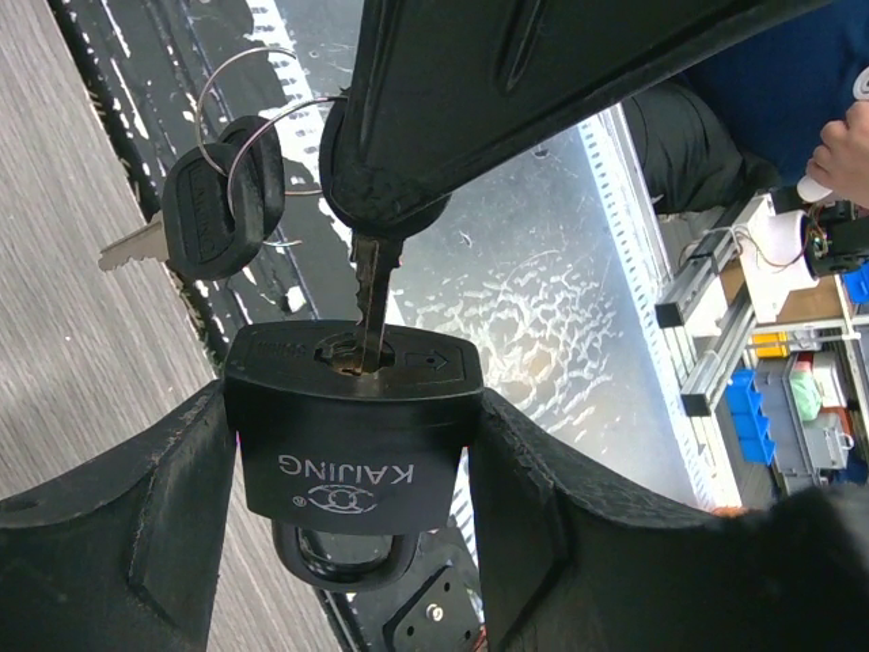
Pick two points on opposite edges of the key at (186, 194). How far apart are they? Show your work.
True span ≈ 2.4 cm
Edge pixels: (178, 273), (191, 150)
Span in the image = √((191 - 178)² + (273 - 150)²) = 124 px
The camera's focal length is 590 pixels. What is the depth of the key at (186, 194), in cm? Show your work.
Distance from the camera = focal length · true span / span in the image = 590 · 2.4 / 124 = 11.4 cm
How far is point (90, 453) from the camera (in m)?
0.261
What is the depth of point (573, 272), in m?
0.552
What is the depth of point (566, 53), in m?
0.085
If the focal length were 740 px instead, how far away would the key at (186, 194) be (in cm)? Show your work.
Distance from the camera = focal length · true span / span in the image = 740 · 2.4 / 124 = 14.3 cm
